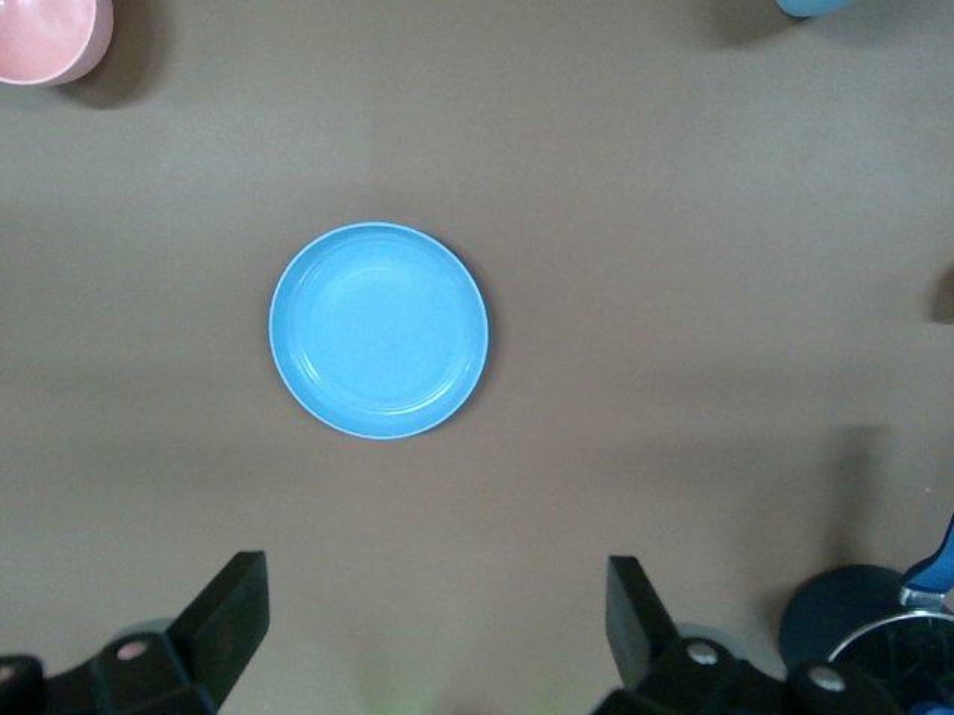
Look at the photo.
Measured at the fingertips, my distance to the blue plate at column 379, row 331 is 39.9 centimeters.
